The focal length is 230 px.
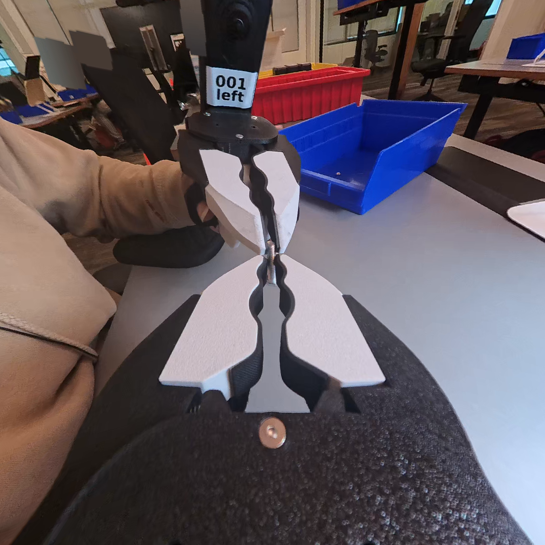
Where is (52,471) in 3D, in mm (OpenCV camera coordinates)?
(-159, 144, 165)

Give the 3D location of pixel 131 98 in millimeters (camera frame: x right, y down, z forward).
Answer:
(-586, -722, 950)

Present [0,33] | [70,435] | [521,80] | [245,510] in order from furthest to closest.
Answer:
1. [0,33]
2. [521,80]
3. [70,435]
4. [245,510]

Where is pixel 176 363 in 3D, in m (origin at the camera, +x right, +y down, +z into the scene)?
(-0.029, 0.027, 0.068)

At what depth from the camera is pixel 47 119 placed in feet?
7.45

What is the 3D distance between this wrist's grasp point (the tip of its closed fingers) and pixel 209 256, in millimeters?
212

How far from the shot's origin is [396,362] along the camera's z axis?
6.9 centimetres

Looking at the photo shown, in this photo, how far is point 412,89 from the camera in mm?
3798

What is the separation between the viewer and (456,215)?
13.87 inches

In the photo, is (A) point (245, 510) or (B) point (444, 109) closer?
(A) point (245, 510)

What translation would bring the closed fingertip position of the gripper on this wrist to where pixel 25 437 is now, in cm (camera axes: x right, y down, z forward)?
(-17.5, 12.5, 1.7)

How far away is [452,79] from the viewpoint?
4084 mm

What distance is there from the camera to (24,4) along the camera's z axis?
4.06 m

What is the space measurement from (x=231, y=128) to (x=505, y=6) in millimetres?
5719

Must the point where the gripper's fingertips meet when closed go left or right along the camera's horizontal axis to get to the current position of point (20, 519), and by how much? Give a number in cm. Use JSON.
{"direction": "left", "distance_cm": 15.7}

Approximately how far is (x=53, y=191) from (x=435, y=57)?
516.4 cm

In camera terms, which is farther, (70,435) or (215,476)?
(70,435)

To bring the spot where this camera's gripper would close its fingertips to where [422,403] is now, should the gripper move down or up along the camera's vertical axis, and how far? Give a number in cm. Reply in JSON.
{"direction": "down", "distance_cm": 4.2}

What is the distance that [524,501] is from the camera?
14.0cm

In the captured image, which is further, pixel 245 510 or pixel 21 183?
pixel 21 183

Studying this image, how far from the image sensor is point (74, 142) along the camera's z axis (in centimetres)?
296.9

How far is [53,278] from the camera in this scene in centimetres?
22.4

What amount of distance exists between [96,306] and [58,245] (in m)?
0.07

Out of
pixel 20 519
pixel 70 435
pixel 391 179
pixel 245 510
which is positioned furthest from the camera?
pixel 391 179

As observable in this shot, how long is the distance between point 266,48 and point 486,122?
313.0 cm

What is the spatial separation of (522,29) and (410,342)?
5882 mm

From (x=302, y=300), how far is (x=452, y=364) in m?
0.20
